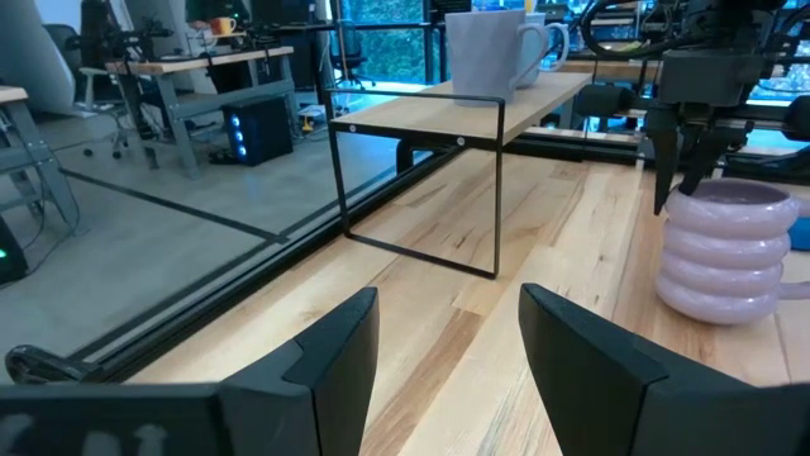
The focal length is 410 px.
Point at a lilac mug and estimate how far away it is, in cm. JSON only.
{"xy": [727, 241], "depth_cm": 30.2}
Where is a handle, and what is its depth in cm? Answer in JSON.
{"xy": [524, 27], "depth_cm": 43.0}
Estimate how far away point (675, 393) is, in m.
0.054
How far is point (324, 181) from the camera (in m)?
3.044
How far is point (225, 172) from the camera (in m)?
3.315
